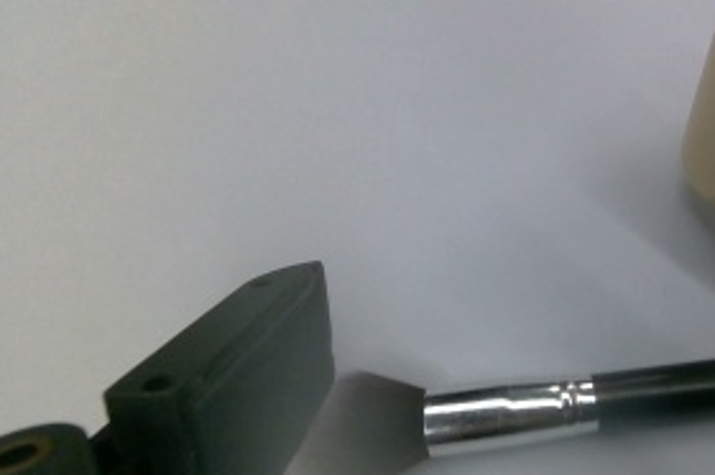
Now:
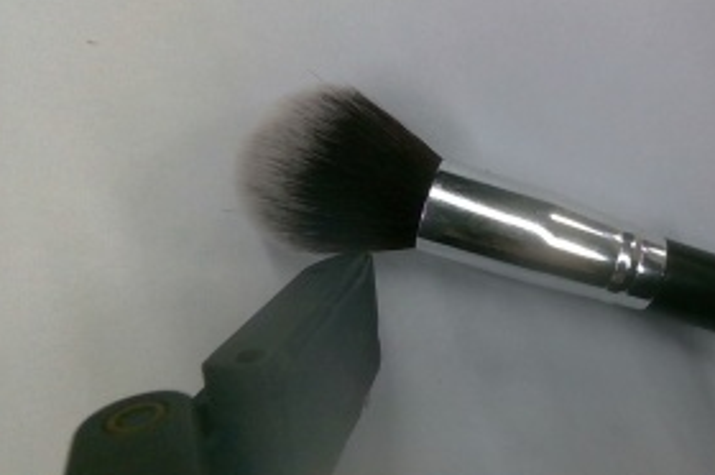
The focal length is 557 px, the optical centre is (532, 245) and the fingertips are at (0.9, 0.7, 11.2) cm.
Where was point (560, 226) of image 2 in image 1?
[515, 395]
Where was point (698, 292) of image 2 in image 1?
[627, 399]
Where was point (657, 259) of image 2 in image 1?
[588, 390]
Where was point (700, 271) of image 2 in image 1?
[623, 384]
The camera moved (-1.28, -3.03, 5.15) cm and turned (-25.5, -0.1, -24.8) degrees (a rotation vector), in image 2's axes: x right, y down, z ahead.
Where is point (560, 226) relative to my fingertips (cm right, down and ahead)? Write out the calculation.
In image 1: (515, 395)
Lens distortion: small
With the camera's turn undone = (515, 395) rotated by (25.5, 0.1, 24.8) degrees = (509, 130)
Disparity in y = 130 − 226 = -96 px
Pixels from centre = 130 − 245 = -115 px
Depth = (focal length × move down − pixels from centre × move ahead) ÷ disparity = (557 × (-3.03) − (-115) × 5.15) ÷ (-96) = (-1687.71 − (-592.25)) ÷ (-96) = -1095.46 ÷ (-96) = 11.4 cm
Right of the camera = (x − centre x) × depth ÷ focal length = (560 − 532) × 11.4 ÷ 557 = 0.6 cm
Down from the camera = (y − centre y) × depth ÷ focal length = (226 − 245) × 11.4 ÷ 557 = -0.4 cm
From the fingertips = (right, down, depth) − fingertips = (0.6, -0.4, 11.4) − (0.9, 0.7, 11.2) = (-0.3, -1.1, 0.2) cm
Between the fingers? maybe
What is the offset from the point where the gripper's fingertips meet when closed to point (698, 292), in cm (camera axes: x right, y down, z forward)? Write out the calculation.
In image 1: (627, 399)
Lens distortion: small
With the camera's turn undone = (627, 399) rotated by (25.5, 0.1, 24.8) degrees = (606, 179)
Disparity in y = 179 − 292 = -113 px
Pixels from centre = 179 − 245 = -66 px
Depth = (focal length × move down − pixels from centre × move ahead) ÷ disparity = (557 × (-3.03) − (-66) × 5.15) ÷ (-113) = (-1687.71 − (-339.9)) ÷ (-113) = -1347.81 ÷ (-113) = 11.9 cm
Right of the camera = (x − centre x) × depth ÷ focal length = (698 − 532) × 11.9 ÷ 557 = 3.5 cm
Down from the camera = (y − centre y) × depth ÷ focal length = (292 − 245) × 11.9 ÷ 557 = 1.0 cm
From the fingertips = (right, down, depth) − fingertips = (3.5, 1.0, 11.9) − (0.9, 0.7, 11.2) = (2.6, 0.3, 0.7) cm
Between the fingers? maybe
